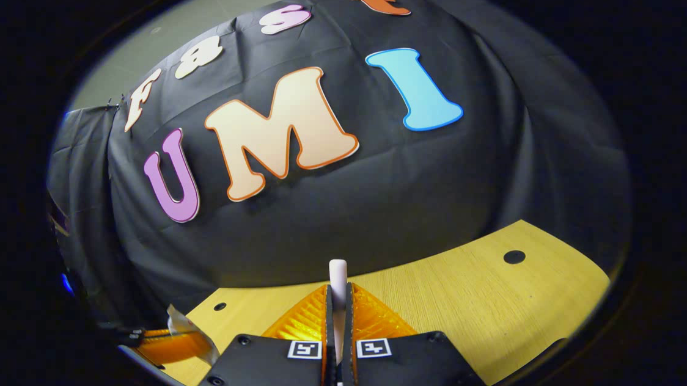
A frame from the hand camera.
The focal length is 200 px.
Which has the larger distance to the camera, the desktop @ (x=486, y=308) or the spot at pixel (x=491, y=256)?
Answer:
the spot at pixel (x=491, y=256)
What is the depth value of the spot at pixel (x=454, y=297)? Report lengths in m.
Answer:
0.271 meters
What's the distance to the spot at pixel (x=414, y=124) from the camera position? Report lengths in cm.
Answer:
39.9 centimeters
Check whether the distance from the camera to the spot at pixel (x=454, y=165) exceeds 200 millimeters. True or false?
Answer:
true
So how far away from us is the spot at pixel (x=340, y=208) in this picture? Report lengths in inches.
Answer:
17.5 inches
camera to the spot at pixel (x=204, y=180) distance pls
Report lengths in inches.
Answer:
17.3 inches
